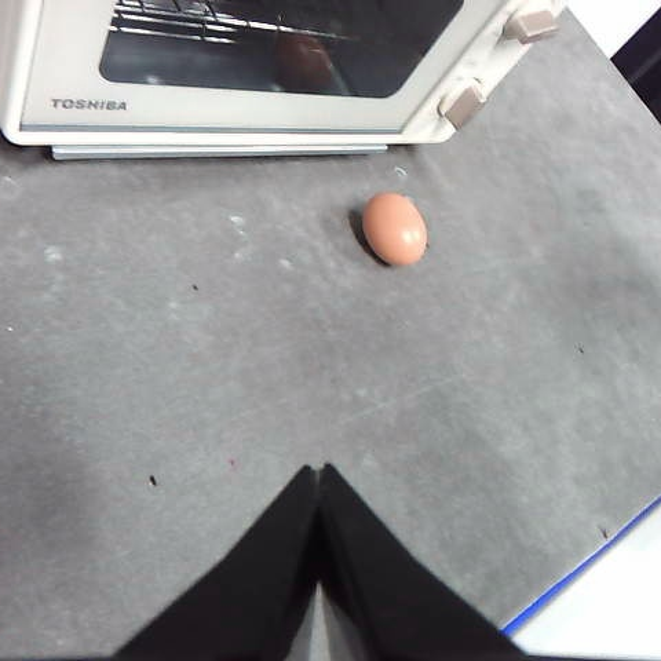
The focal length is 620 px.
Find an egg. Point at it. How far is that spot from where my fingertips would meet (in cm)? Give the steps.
Where the fingertips would meet: pixel (323, 481), depth: about 12.3 cm
Egg: pixel (394, 229), depth: about 45.6 cm
Ahead = object depth - fingertip depth = 45.6 - 12.3 = 33.3 cm
Right of the fingertips: about 5.4 cm
Down from the fingertips: about -10.4 cm
Total distance = sqrt(ahead^2 + right^2 + down^2) = sqrt(33.3^2 + 5.4^2 + (-10.4)^2) = 35.3 cm
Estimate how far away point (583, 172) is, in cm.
73.3
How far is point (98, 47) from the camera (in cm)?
30.9
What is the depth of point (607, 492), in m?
0.470
